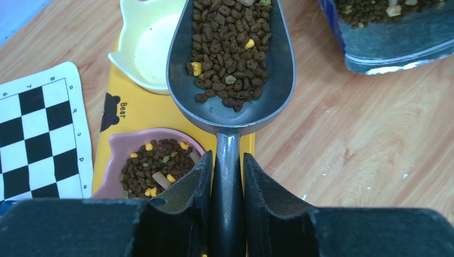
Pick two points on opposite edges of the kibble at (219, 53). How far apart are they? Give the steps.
Physical span ≈ 5.5 cm
Endpoints: (191, 51), (266, 57)
Span in pixels = √((266 − 191)² + (57 − 51)²) = 75 px
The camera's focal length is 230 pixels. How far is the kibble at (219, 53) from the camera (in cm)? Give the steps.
Depth = focal length × physical span / span in pixels = 230 × 5.5 / 75 = 16.9 cm
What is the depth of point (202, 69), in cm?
17.1
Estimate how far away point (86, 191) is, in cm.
30.0
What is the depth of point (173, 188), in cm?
8.9
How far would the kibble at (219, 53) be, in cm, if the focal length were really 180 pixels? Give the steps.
Depth = focal length × physical span / span in pixels = 180 × 5.5 / 75 = 13.2 cm
